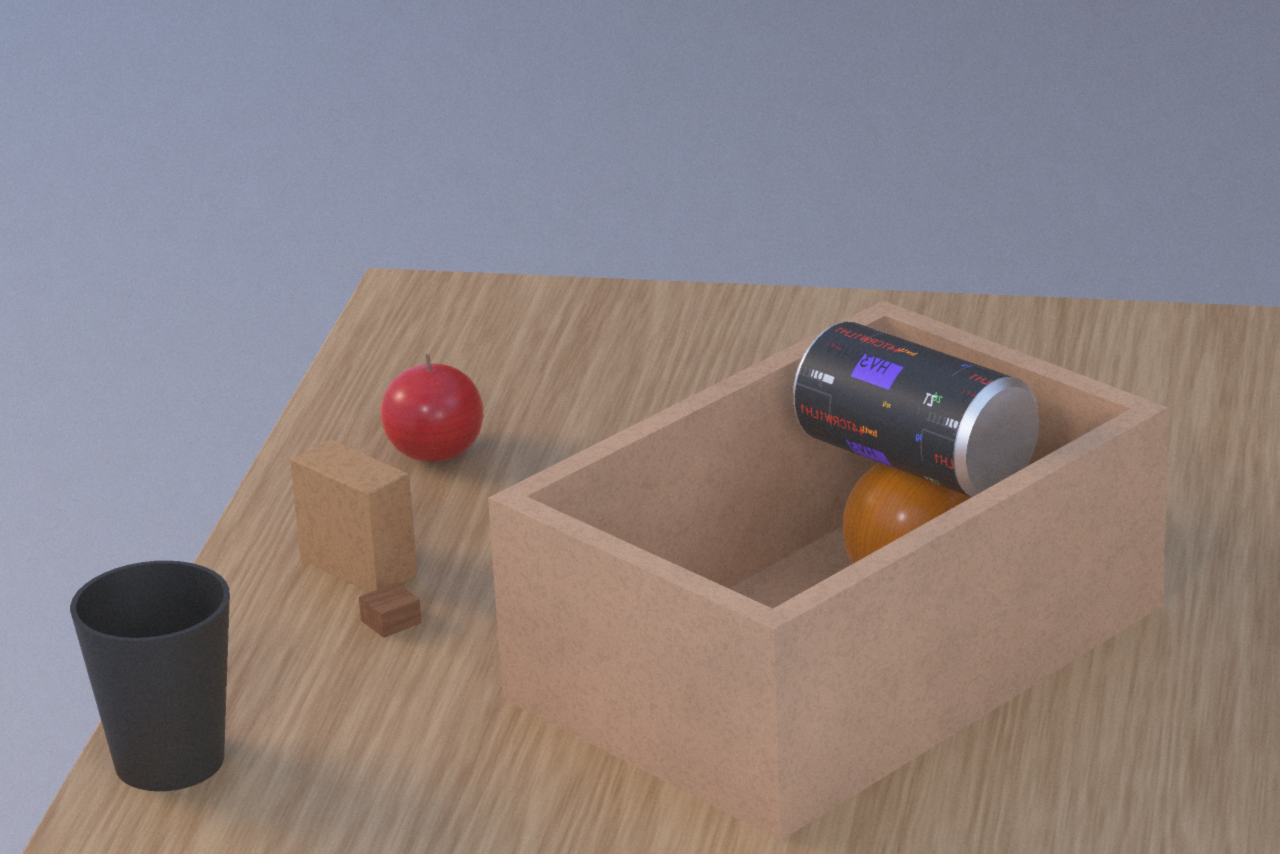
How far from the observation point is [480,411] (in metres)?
2.20

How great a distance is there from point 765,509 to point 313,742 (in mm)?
289

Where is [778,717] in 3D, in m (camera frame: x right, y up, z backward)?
(0.067, -0.140, -1.820)

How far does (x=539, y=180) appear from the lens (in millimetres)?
4167

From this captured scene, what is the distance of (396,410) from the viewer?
2.19m

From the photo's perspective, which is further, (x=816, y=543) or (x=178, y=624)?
(x=816, y=543)

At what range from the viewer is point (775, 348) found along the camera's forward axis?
2329 millimetres

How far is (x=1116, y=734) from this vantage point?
1.92 metres

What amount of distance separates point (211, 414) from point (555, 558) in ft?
6.04

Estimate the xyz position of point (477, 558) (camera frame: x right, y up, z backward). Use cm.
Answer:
(-9.1, -7.3, -211.3)

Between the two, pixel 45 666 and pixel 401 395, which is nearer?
pixel 401 395

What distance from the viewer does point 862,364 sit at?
198.8 centimetres

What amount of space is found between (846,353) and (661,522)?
133 millimetres

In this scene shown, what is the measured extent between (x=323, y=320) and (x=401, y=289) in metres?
1.46

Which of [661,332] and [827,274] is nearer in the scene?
[661,332]

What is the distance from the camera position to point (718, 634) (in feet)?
6.00

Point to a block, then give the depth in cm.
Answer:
(390, 610), 203.7 cm

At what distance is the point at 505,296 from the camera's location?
2412 millimetres

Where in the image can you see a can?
(915, 408)
